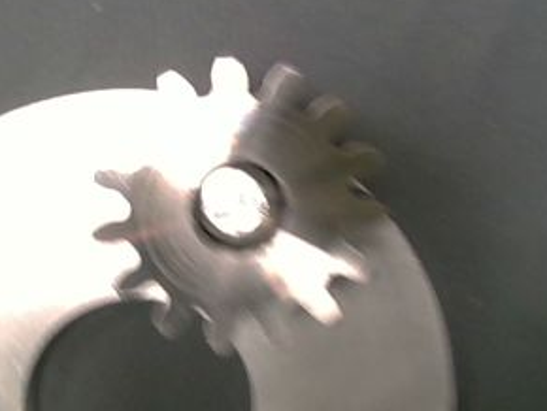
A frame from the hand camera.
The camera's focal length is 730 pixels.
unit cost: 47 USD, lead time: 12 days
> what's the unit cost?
The unit cost is 47 USD.
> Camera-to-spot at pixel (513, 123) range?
159 millimetres
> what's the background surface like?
It's a plain dark grey surface.
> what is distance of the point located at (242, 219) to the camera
124 millimetres
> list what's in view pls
small metal gear, round pin, curved metal plate
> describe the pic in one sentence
A blurry close-up of a shiny toothed metal gear around a round pin, over a curved silver plate with a round opening, against a dark grey background.
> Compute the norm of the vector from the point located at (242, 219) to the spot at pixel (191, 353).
49 millimetres
